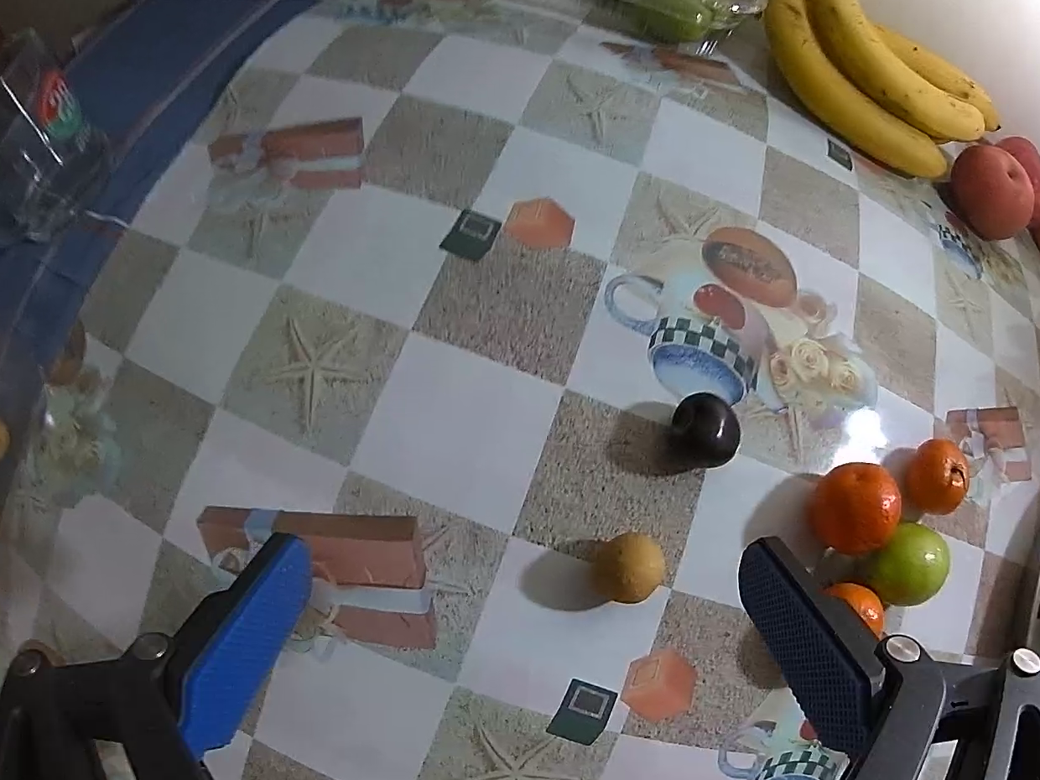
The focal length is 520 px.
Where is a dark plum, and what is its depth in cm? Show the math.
Position in the image: (706, 431)
Edges: (692, 458), (722, 399)
Size in the image = sqrt((722 - 692)**2 + (458 - 399)**2) = 66 px
Real size ~ 2.5 cm
Depth = focal length * real size / size in the image = 520 * 2.5 / 66 = 19.7 cm
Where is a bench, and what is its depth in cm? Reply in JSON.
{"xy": [463, 400], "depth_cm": 20.1}
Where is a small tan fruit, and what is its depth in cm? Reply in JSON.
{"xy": [626, 568], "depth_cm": 16.5}
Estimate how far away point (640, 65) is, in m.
0.27
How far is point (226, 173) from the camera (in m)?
0.23
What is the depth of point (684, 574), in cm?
18.6
